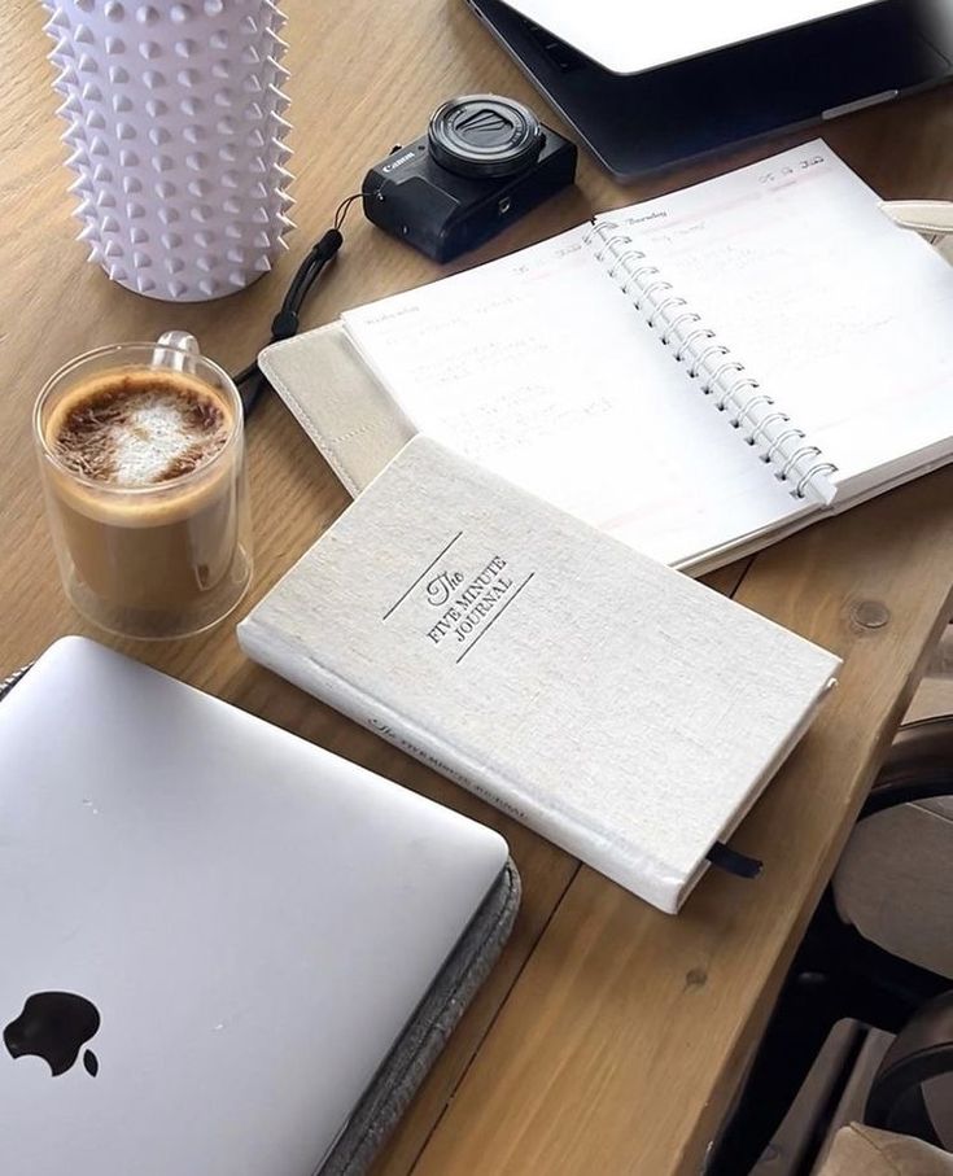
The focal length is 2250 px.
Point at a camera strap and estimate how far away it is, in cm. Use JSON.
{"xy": [293, 304], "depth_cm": 100.4}
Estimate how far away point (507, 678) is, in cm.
86.1
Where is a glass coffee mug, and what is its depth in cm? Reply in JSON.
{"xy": [145, 486], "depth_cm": 84.6}
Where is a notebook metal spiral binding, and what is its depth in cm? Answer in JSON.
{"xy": [712, 366], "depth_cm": 97.2}
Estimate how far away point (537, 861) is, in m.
0.848
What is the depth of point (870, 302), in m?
1.003
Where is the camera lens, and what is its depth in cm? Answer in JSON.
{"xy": [484, 135], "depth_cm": 103.0}
